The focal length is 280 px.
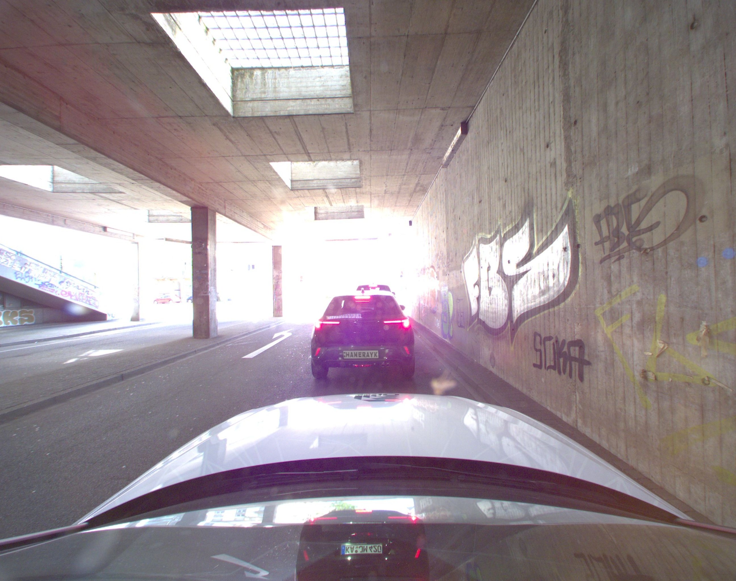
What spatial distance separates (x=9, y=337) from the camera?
33.5ft

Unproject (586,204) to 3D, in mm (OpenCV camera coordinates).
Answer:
(2016, -788, 2603)

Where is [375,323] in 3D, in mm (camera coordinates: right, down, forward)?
(39, 557, 4438)

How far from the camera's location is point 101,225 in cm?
1324

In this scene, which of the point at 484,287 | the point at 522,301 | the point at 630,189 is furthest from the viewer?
the point at 484,287

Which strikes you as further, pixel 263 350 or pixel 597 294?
pixel 263 350

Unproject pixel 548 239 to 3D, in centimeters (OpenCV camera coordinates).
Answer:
(203, -57, 320)

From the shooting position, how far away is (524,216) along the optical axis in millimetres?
3681

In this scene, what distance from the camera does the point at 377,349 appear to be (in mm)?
4317

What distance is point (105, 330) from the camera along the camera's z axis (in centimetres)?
1252

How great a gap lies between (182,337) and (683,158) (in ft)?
38.1

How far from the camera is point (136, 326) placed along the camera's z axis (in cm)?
1419

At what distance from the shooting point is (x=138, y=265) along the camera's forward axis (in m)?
15.6

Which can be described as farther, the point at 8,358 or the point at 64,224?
the point at 64,224

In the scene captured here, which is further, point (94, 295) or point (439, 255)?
point (94, 295)

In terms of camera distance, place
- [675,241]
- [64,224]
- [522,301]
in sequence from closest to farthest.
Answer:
1. [675,241]
2. [522,301]
3. [64,224]

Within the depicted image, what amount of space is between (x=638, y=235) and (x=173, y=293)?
59.4m

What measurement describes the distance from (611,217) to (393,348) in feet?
10.6

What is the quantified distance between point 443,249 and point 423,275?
3.07 meters

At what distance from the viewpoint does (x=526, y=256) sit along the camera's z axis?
361cm

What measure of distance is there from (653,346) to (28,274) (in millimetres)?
19816

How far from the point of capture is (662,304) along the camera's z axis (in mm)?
1954

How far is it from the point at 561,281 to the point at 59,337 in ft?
53.5
